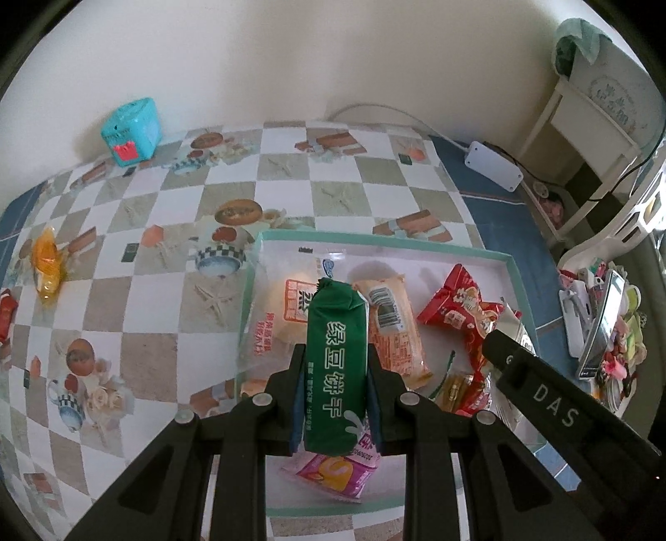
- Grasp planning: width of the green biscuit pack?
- 0.024 m
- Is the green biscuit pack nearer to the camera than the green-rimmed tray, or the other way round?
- The green biscuit pack
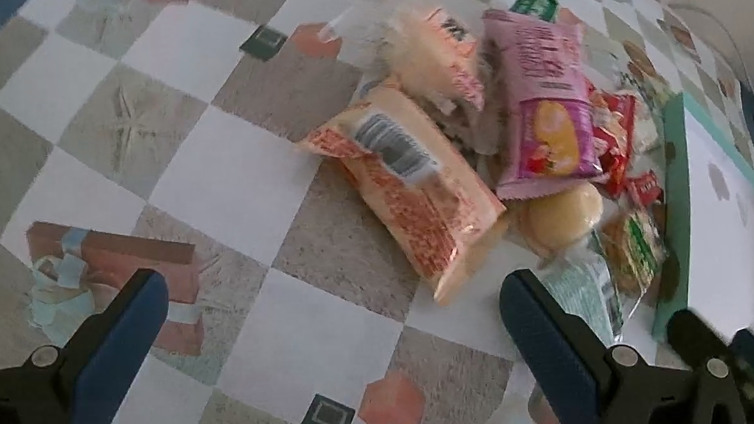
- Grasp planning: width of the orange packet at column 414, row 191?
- 0.047 m
